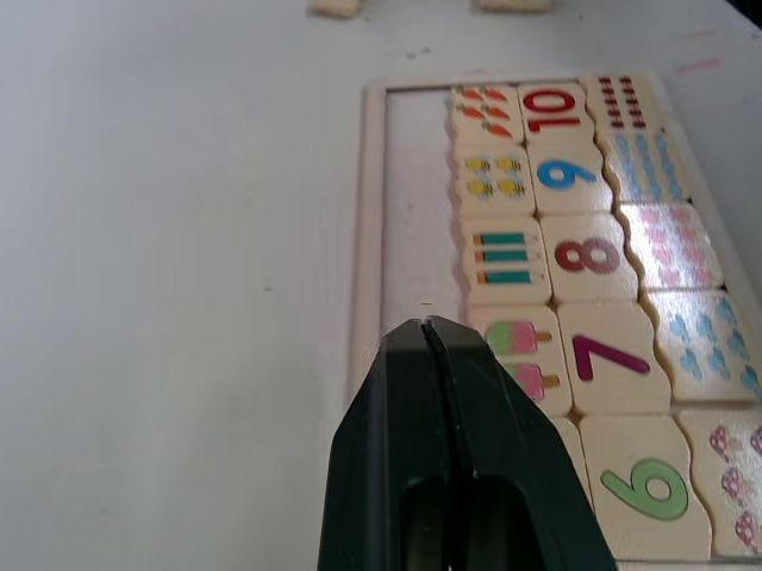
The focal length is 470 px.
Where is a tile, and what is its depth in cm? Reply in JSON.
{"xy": [617, 375], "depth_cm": 13.6}
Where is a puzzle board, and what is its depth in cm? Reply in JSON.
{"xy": [536, 207], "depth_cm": 16.9}
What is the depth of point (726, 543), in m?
0.114
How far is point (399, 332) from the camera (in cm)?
9.0
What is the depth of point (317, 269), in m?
0.168
